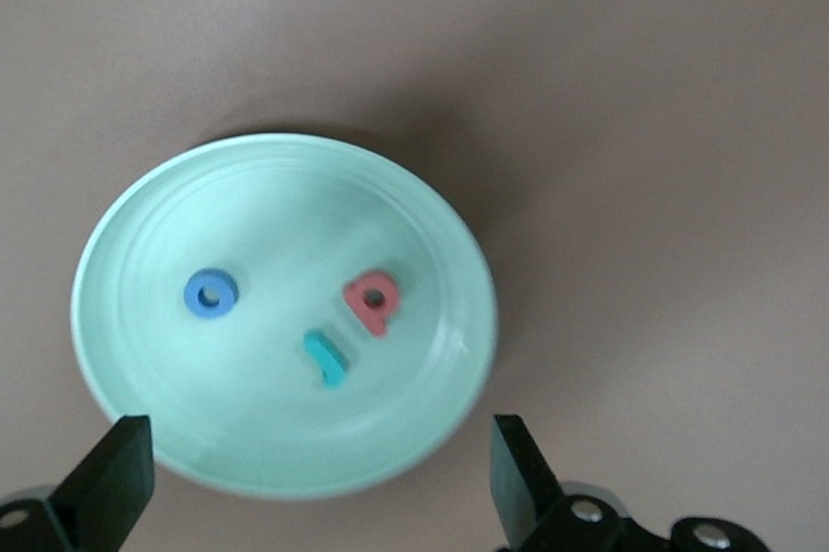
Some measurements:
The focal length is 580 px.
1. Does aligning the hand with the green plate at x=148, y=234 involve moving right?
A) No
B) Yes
A) No
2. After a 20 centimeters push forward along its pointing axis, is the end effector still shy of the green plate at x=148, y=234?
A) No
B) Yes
A) No
